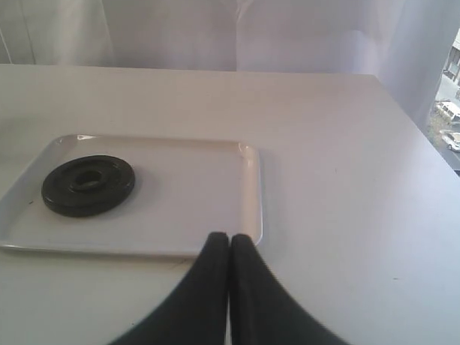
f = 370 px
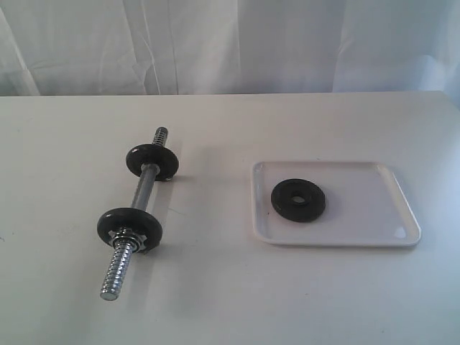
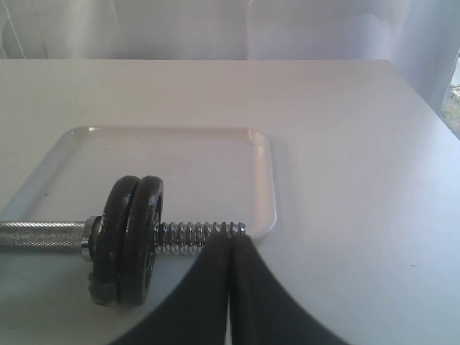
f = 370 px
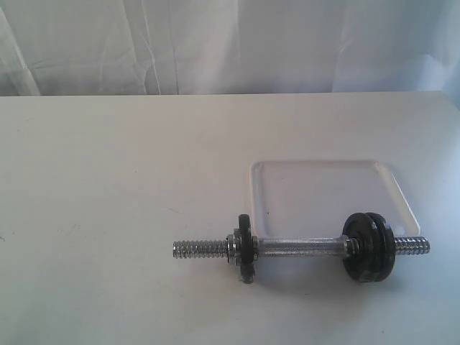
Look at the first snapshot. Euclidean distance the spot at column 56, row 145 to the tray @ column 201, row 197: 19cm
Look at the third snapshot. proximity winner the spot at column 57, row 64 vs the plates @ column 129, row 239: The plates @ column 129, row 239
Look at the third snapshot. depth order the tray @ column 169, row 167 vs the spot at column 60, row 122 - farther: The spot at column 60, row 122
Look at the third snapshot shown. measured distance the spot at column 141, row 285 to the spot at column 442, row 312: 19cm
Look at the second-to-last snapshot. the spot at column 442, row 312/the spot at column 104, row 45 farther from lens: The spot at column 104, row 45
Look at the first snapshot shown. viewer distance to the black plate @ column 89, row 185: 34cm
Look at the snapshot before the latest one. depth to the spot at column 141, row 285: 21cm
